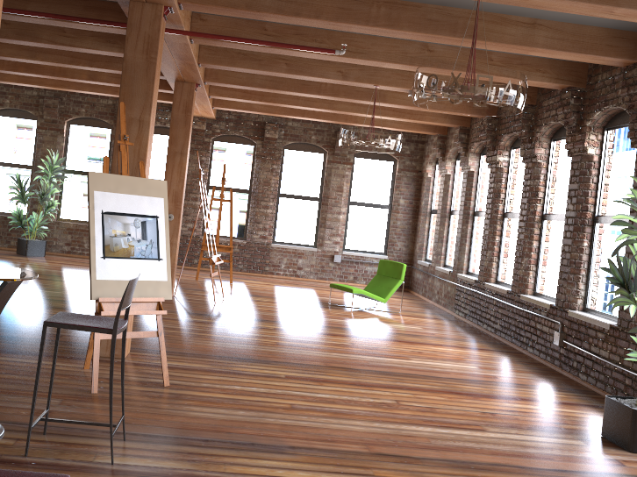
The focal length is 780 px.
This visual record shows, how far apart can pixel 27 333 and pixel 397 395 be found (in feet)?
11.6

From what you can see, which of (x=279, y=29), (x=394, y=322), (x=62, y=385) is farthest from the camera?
(x=394, y=322)

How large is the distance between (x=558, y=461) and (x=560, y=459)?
0.07 metres

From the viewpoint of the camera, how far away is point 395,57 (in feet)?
27.2

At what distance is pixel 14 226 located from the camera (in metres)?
14.9

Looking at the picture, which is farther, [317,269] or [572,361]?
[317,269]

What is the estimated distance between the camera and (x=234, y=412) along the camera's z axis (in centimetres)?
543

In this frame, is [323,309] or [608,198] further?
[323,309]

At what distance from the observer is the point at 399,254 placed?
1631 centimetres

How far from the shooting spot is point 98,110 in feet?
51.0

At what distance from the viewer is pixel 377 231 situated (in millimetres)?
16405

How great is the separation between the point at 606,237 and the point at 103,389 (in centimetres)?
533

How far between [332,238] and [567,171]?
7346 millimetres

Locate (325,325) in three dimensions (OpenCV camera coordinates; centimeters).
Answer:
(10, 112, 1005)

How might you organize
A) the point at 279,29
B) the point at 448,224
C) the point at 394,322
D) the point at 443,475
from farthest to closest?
the point at 448,224 → the point at 394,322 → the point at 279,29 → the point at 443,475

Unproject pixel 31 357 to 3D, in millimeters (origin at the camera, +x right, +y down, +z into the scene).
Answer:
(-2366, 978, 6398)

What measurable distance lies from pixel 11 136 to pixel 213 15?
9.11 metres

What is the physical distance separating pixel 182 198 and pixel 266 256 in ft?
16.8

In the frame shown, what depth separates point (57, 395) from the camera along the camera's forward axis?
536 cm

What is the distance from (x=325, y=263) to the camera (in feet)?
53.1

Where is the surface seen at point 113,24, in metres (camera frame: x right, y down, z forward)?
(-1.97, -2.05, 7.38)

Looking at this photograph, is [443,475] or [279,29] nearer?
[443,475]

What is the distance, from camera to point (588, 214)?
333 inches
